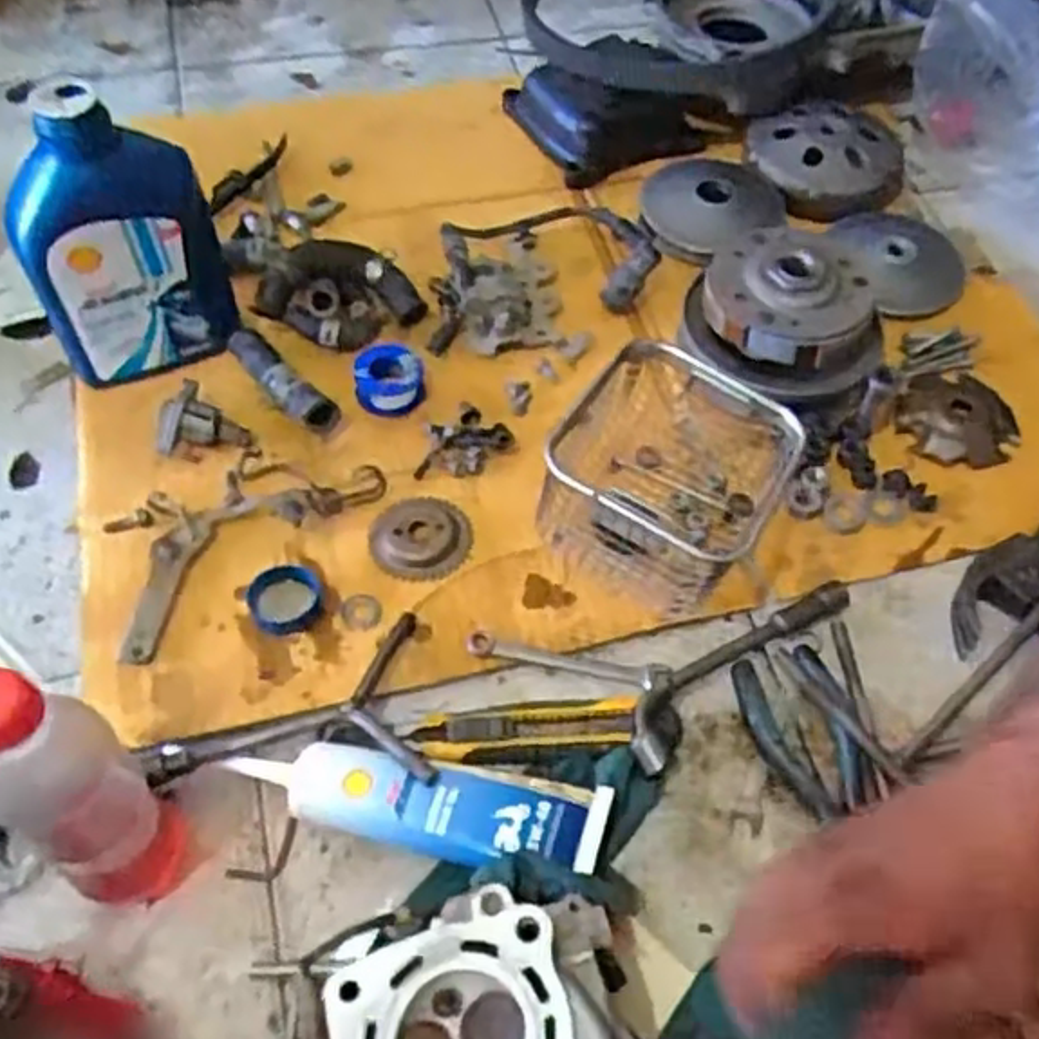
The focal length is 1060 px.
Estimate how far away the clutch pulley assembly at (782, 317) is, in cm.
74.4
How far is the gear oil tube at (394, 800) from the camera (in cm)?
53.9
